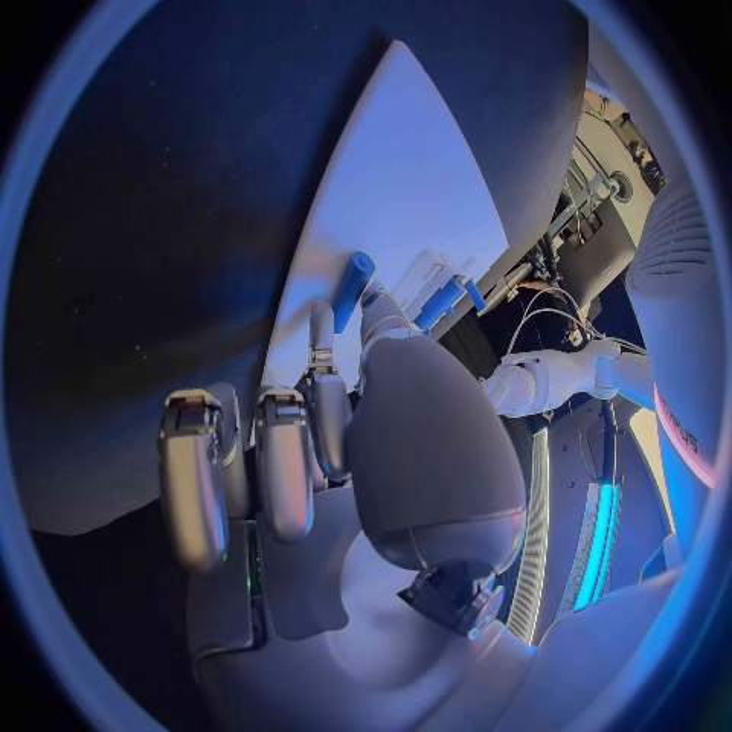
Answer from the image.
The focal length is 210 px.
Could you estimate how far the small blue peg at 354,285 is from the camera? I need it in mm. Leave out the unit.
110
Could you estimate how much farther the surface at 420,209 is from the camera than the surface at 221,307? I need it in mm. Leave out the unit.
21
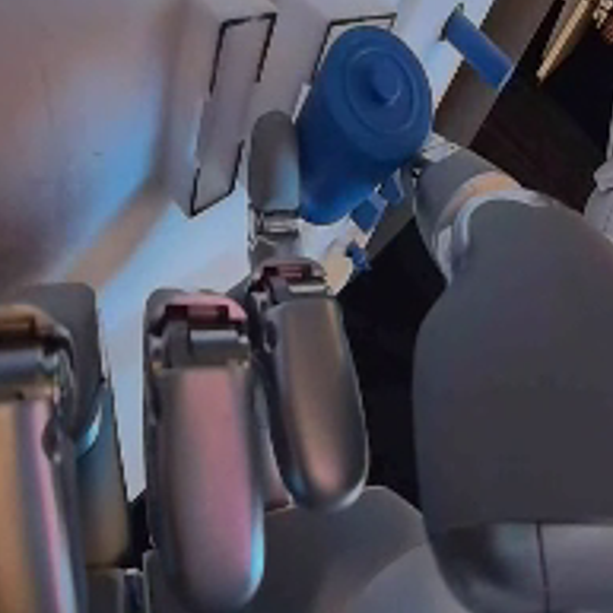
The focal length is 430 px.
Could you estimate how far the surface at 176,134 is from the camera? I need it in mm. Leave out the unit.
113
Could you estimate how much farther the surface at 185,271 is from the camera than the surface at 214,20? I need it in mm. Leave out the unit.
88
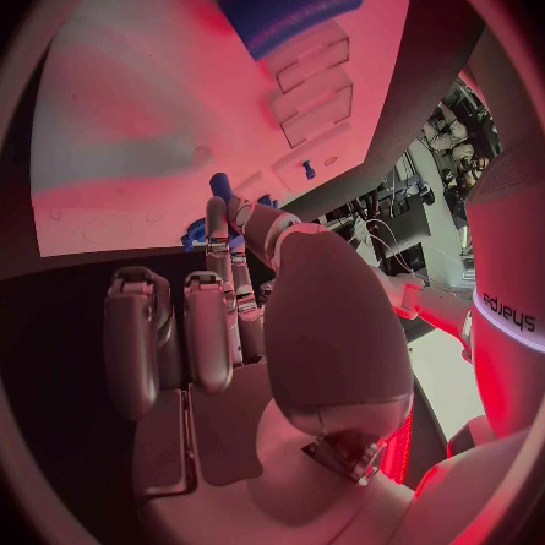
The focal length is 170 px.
Could you estimate how far the surface at 345,145 is from the camera? I need it in mm. Leave out the unit.
203
Could you estimate how much farther the surface at 399,141 is from the camera than the surface at 305,105? I need it in mm. Leave out the unit.
150
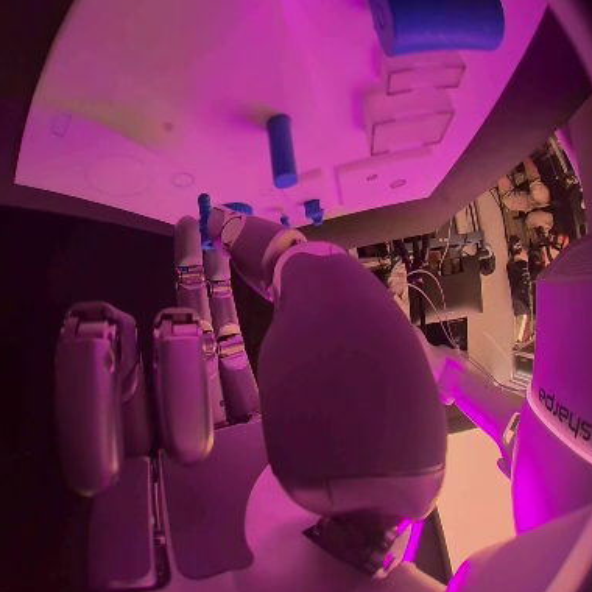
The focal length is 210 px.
Could you estimate how far the surface at 430,128 is from the camera? I need it in mm. Leave out the unit.
133
Could you estimate how much farther the surface at 418,225 is from the camera than the surface at 315,133? I need it in mm. Leave out the unit.
390
